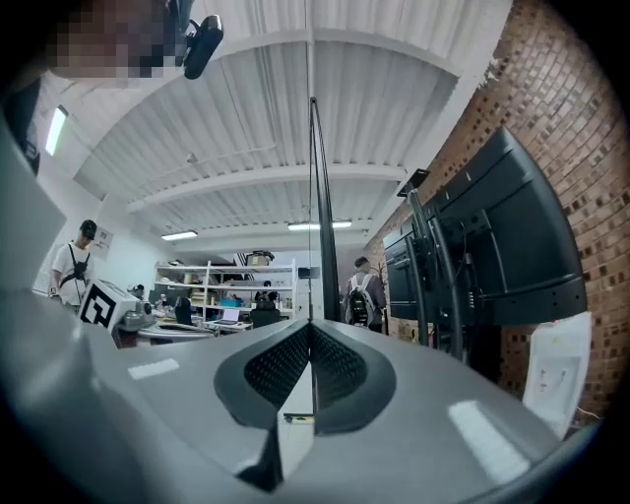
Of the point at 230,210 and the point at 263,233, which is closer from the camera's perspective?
the point at 230,210

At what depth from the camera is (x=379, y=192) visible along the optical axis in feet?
7.009

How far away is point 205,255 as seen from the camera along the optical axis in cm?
332.8

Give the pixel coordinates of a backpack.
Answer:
(366, 294)

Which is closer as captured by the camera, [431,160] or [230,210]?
[431,160]

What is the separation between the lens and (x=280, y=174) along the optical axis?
1.597m

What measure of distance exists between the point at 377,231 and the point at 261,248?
7.635ft

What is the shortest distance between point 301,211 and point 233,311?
2033 millimetres

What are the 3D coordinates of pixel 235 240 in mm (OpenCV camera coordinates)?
(-1777, -153, 3045)

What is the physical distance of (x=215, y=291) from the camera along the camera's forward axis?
2589 millimetres

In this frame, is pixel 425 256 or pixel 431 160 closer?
pixel 425 256

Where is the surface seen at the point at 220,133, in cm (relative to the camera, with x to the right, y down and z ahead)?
(-96.7, -114.9, 111.8)

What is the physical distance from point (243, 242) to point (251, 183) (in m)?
1.740

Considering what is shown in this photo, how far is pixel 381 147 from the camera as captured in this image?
1422mm

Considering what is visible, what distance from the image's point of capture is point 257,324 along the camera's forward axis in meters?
1.929

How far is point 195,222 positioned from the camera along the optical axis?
2600 mm

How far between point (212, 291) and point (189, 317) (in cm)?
94.8

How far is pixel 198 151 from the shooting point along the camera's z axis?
123.2 centimetres
